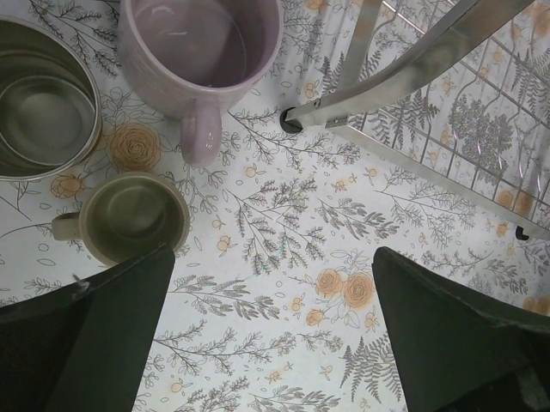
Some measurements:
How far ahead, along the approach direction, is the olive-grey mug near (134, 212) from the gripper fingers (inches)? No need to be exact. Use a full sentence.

For the fingertips to be even with the olive-grey mug near (134, 212), the arm must advance 3 in.

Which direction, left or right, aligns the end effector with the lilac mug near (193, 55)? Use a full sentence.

To center on the lilac mug near (193, 55), the arm must translate left.

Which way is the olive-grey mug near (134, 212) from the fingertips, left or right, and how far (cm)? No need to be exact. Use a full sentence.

To be in line with the olive-grey mug near (134, 212), the fingertips should slide 11 cm left.

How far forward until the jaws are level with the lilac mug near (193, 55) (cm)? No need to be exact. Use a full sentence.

Looking down the gripper's axis, the fingertips are behind the lilac mug near (193, 55) by 18 cm.

